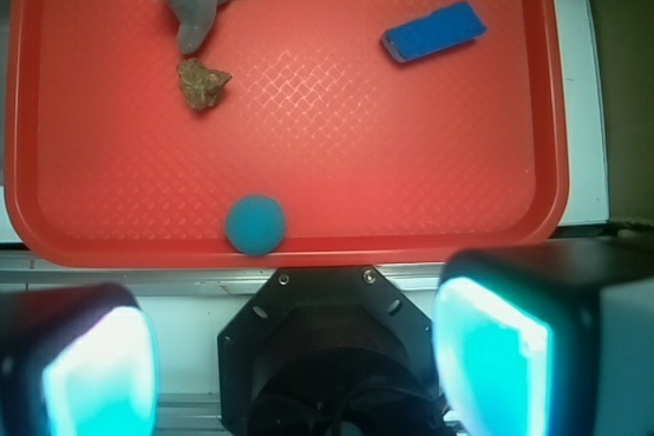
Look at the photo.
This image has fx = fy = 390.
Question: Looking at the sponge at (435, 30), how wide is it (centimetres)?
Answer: 2.8 cm

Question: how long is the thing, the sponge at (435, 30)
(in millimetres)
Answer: 74 mm

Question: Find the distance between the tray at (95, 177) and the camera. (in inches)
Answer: 11.2 in

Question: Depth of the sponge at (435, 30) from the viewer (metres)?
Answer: 0.281 m

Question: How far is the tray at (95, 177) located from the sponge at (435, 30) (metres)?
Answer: 0.274 m

